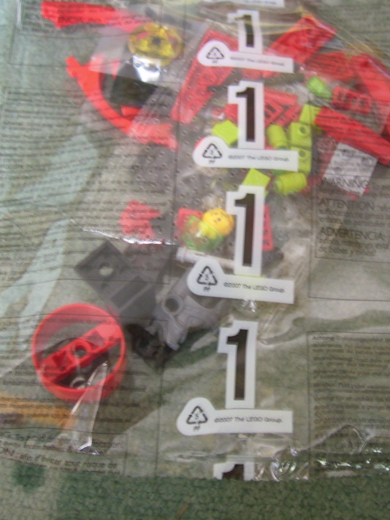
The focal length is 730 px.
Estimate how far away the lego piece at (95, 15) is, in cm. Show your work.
Opposite edges: (41, 13), (149, 19)
Actual size ~ 4.7 cm
Size in the image = sqrt((149 - 41)**2 + (19 - 13)**2) = 108 px
Distance from the camera = focal length * actual size / size in the image = 730 * 4.7 / 108 = 31.8 cm
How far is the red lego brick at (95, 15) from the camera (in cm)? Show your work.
Opposite edges: (40, 13), (149, 19)
Actual size ~ 4.8 cm
Size in the image = sqrt((149 - 40)**2 + (19 - 13)**2) = 109 px
Distance from the camera = focal length * actual size / size in the image = 730 * 4.8 / 109 = 32.1 cm
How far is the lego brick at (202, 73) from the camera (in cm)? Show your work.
Opposite edges: (225, 34), (187, 123)
Actual size ~ 3.9 cm
Size in the image = sqrt((225 - 187)**2 + (123 - 34)**2) = 97 px
Distance from the camera = focal length * actual size / size in the image = 730 * 3.9 / 97 = 29.4 cm
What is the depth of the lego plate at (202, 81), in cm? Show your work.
Opposite edges: (226, 34), (187, 123)
Actual size ~ 3.9 cm
Size in the image = sqrt((226 - 187)**2 + (123 - 34)**2) = 97 px
Distance from the camera = focal length * actual size / size in the image = 730 * 3.9 / 97 = 29.4 cm
